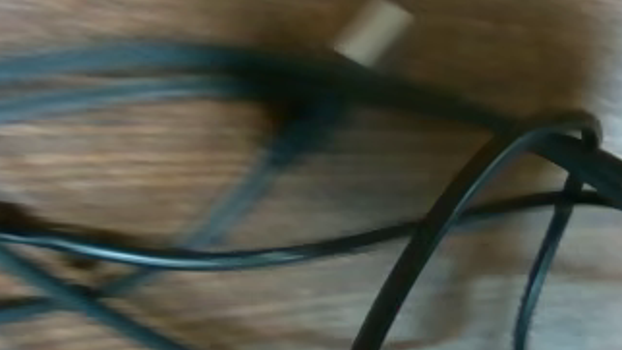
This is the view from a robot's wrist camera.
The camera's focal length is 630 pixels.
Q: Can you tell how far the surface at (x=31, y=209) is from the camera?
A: Around 10.8 cm.
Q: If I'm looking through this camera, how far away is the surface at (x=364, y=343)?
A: Close to 11.7 cm.
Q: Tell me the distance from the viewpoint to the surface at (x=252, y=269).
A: Looks like 12.8 cm.
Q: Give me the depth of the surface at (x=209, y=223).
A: Roughly 12.1 cm from the viewpoint.
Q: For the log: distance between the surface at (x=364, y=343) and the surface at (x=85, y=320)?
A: The distance is about 5.3 cm.
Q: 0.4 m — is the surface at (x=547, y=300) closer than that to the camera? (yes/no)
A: yes
